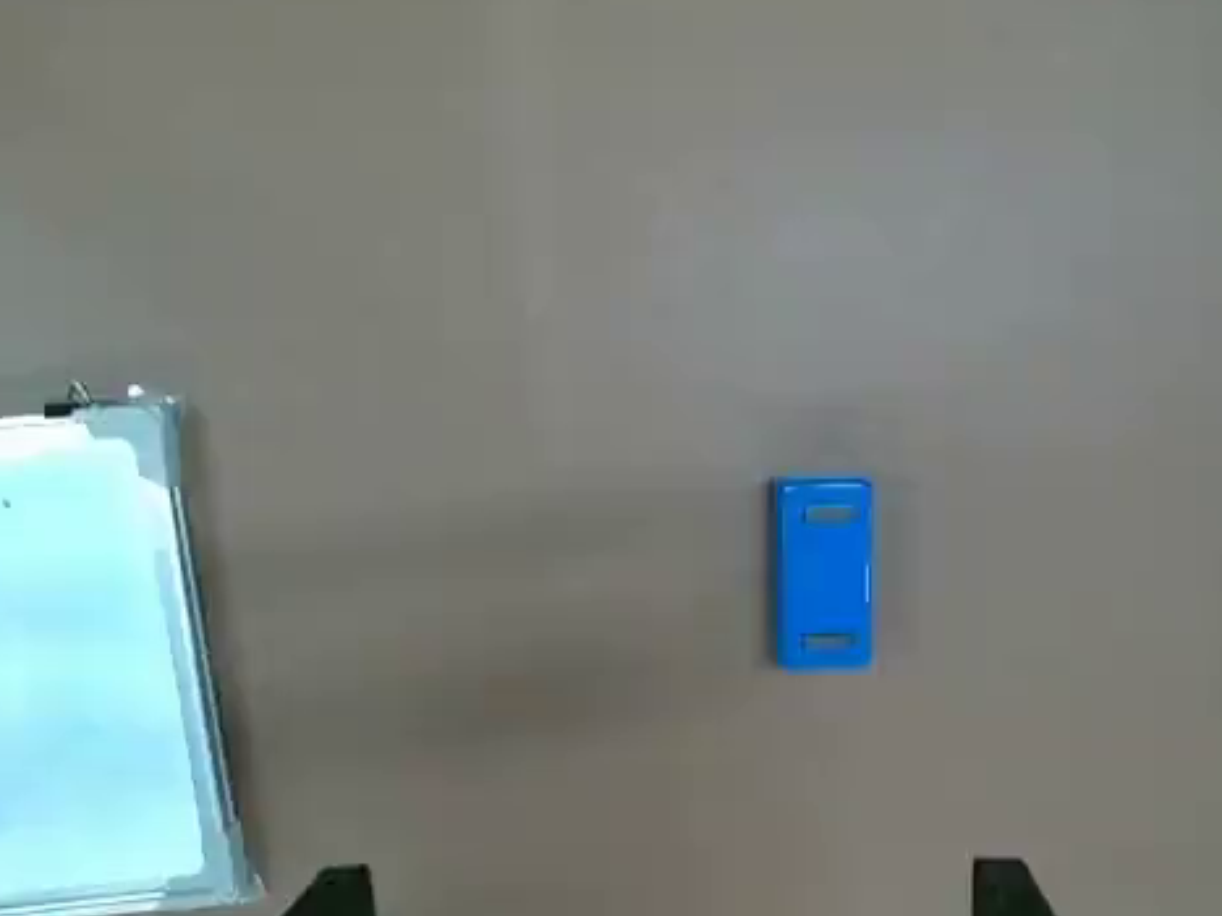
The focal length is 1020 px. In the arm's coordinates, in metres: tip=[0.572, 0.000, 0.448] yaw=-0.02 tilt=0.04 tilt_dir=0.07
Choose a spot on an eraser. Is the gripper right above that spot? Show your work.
Eraser: at (820, 571)
Spot straight below the gripper: (697, 522)
Error right in the image ≈ 0.069 m
Error up in the image ≈ -0.026 m
Image right, in the arm's axes = (cos(yaw), sin(yaw)) = (cos(-0.02), sin(-0.02)) = (1.000, -0.020)
Image up, in the arm's axes = (-sin(yaw), cos(yaw)) = (0.020, 1.000)
Move = error right × image right + error up × image up = 0.069 × (1.000, -0.020) + (-0.026) × (0.020, 1.000) = (0.068, -0.027) m
New position = tip + move = (0.572, 0.000) + (0.068, -0.027) = (0.640, -0.027) m
Length of the move = √(0.068² + (-0.027)²) = 0.073 m
Lined up (within 0.02 m)? 0.073 ≥ 0.02, so no
